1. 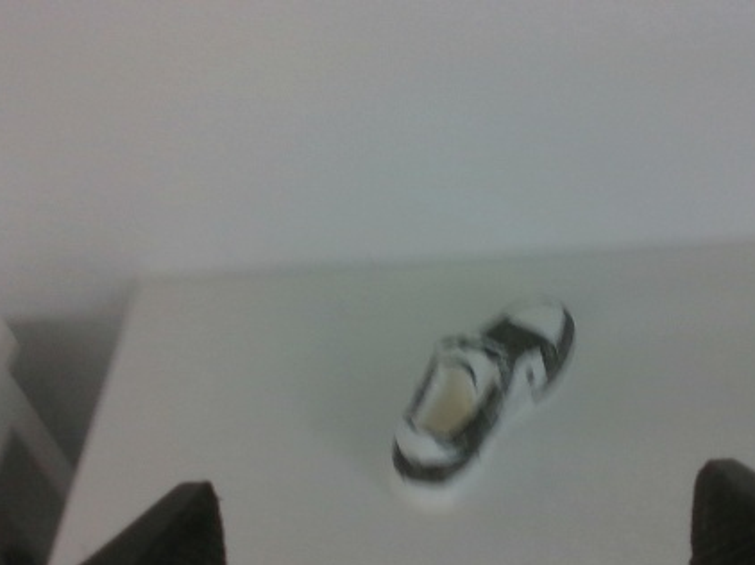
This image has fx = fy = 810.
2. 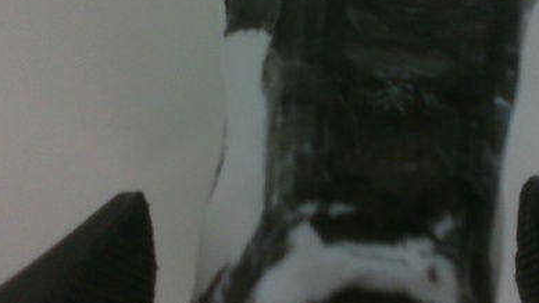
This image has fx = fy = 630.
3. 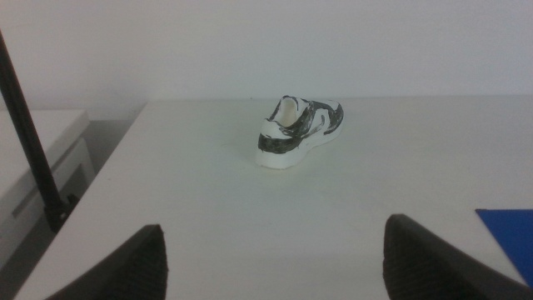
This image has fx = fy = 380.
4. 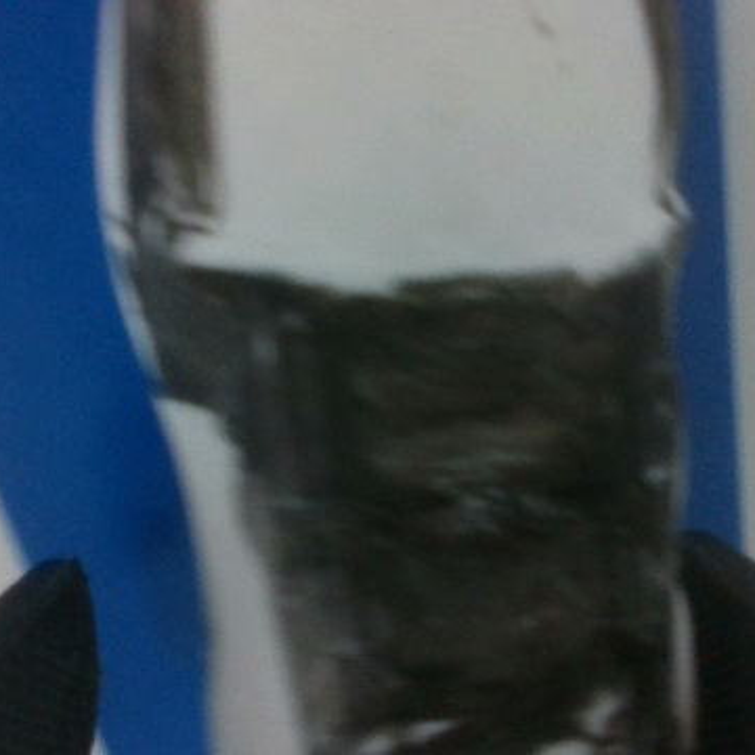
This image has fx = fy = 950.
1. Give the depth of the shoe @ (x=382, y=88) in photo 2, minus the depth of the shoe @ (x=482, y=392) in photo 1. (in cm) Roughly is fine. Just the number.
-35
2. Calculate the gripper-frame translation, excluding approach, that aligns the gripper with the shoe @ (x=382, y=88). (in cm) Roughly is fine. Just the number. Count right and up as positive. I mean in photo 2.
0, 4
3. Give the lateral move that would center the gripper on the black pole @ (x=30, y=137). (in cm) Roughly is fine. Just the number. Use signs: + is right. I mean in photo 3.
-26
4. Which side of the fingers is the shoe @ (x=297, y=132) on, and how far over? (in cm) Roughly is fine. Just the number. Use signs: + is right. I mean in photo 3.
3
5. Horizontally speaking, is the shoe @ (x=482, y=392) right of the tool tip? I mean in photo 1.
Yes
